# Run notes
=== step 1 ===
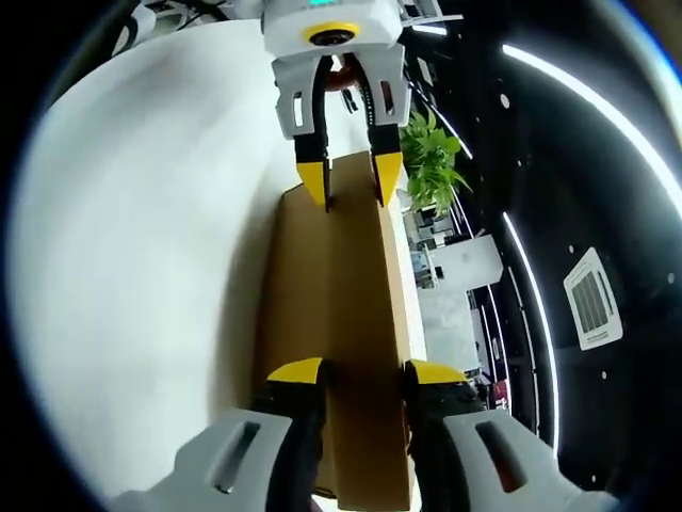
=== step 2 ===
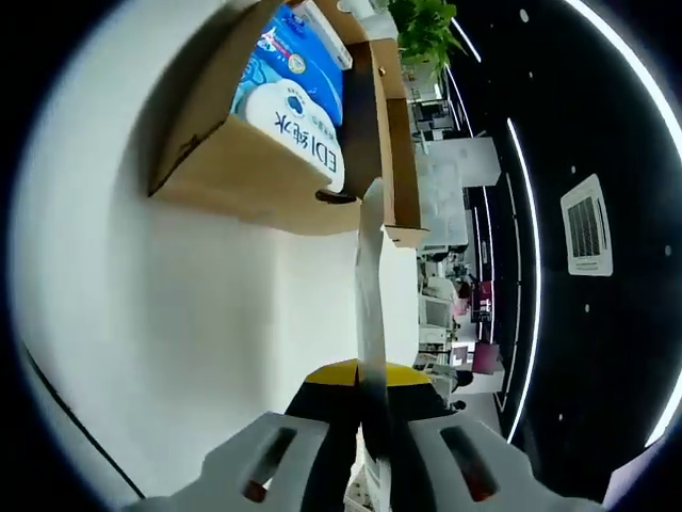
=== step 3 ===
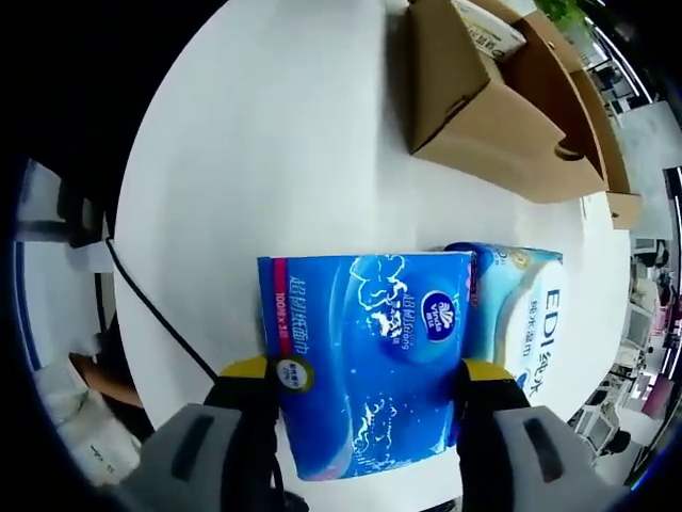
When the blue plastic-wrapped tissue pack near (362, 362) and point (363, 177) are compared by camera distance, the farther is point (363, 177).
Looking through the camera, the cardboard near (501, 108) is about 7.2 centimeters away.
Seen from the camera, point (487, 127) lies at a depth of 9.2 centimeters.
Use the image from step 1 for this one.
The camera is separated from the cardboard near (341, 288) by 13.7 centimeters.
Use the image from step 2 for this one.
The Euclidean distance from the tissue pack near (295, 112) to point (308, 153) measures 3.1 centimeters.
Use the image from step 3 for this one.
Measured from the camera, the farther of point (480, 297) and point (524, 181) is point (524, 181).
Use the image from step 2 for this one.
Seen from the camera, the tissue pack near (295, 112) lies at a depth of 12.1 centimeters.
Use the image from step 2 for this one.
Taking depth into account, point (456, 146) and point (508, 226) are 224.0 centimeters apart.
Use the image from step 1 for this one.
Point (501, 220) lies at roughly 393.6 centimeters from the camera.
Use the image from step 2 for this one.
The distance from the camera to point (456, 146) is 455.2 centimeters.
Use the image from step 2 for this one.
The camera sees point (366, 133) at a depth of 19.8 centimeters.
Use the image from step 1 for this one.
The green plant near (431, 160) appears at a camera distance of 63.2 centimeters.
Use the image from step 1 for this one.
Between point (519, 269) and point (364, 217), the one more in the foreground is point (364, 217).
